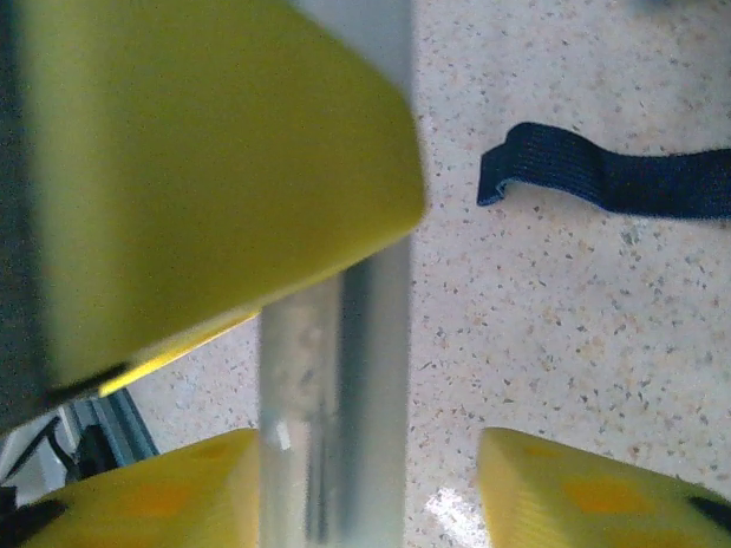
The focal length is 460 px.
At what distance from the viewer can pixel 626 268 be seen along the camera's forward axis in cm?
17.4

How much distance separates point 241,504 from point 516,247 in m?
0.16

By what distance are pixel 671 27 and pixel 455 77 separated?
0.317ft

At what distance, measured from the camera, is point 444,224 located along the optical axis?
0.755 feet

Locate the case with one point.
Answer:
(333,418)

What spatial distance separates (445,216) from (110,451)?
14.70 inches

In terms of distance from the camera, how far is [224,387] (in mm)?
319

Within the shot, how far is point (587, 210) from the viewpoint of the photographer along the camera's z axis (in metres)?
0.19

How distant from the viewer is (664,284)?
0.16 metres

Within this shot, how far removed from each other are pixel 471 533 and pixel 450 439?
0.04 meters

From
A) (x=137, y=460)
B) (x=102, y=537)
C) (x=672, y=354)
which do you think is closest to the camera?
(x=102, y=537)

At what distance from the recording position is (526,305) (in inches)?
7.69

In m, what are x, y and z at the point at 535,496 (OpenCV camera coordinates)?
(0.023, 0.031, 0.063)

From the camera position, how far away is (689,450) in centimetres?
15.0

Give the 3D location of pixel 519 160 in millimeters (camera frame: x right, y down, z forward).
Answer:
(61, -45, 183)

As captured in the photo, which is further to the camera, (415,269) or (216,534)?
(415,269)

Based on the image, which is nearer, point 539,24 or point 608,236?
point 608,236

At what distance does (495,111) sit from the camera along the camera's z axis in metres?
0.22
